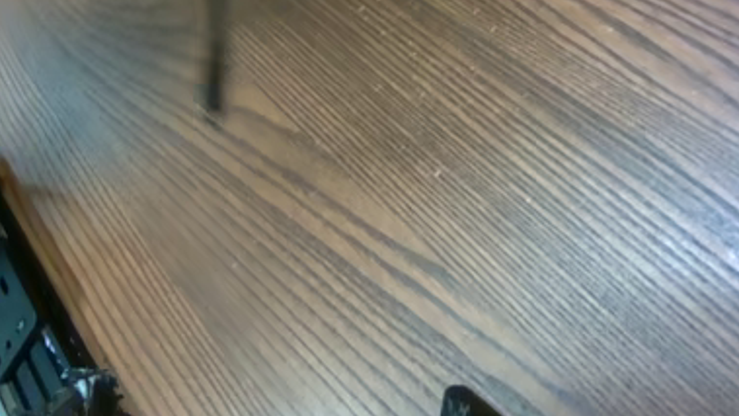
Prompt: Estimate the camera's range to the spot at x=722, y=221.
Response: 0.247 m

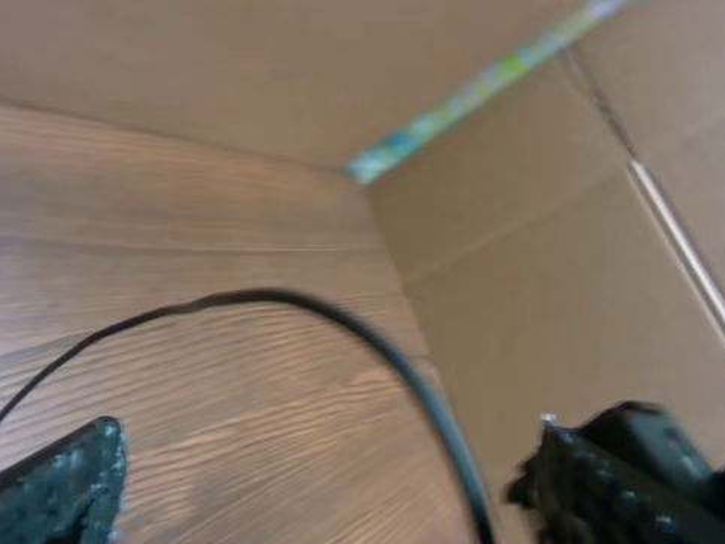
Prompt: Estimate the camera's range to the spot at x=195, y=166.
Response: 0.658 m

